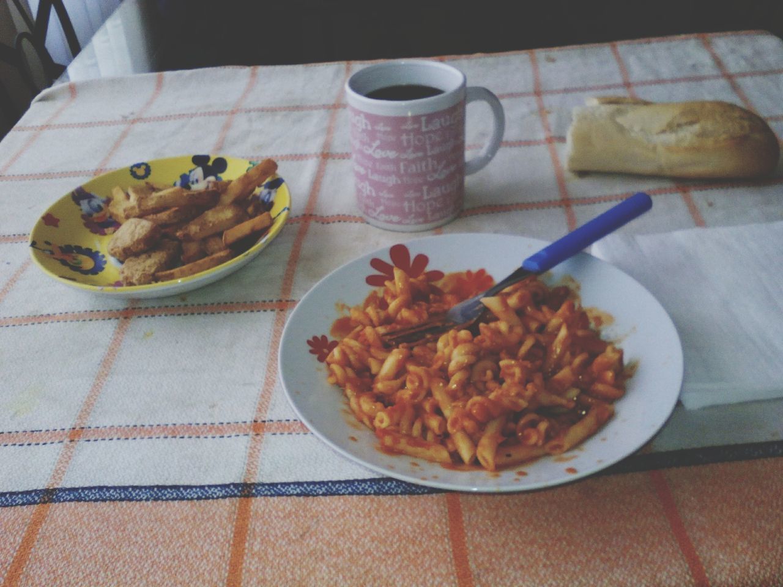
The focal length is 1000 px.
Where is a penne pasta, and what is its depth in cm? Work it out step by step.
Pixel: (478, 373)
Endpoints: (326, 362), (624, 383)
Span in pixels = sqrt((624 - 326)^2 + (383 - 362)^2) = 299 px
True span ≈ 15.5 cm
Depth = focal length * true span / span in pixels = 1000 * 15.5 / 299 = 51.8 cm
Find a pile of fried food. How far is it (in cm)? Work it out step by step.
Pixel: (186, 226)
Endpoints: (108, 249), (263, 203)
Span in pixels = sqrt((263 - 108)^2 + (249 - 203)^2) = 162 px
True span ≈ 10.4 cm
Depth = focal length * true span / span in pixels = 1000 * 10.4 / 162 = 64.2 cm
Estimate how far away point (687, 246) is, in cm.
60.5
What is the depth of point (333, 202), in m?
0.72
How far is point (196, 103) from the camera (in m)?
0.89
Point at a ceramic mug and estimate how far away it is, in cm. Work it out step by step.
Pixel: (414, 142)
Endpoints: (408, 231), (419, 60)
Span in pixels = sqrt((419 - 408)^2 + (231 - 60)^2) = 171 px
True span ≈ 11.2 cm
Depth = focal length * true span / span in pixels = 1000 * 11.2 / 171 = 65.5 cm
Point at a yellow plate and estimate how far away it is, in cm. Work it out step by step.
Pixel: (93, 225)
Endpoints: (32, 254), (285, 186)
Span in pixels = sqrt((285 - 32)^2 + (254 - 186)^2) = 262 px
True span ≈ 17.6 cm
Depth = focal length * true span / span in pixels = 1000 * 17.6 / 262 = 67.2 cm
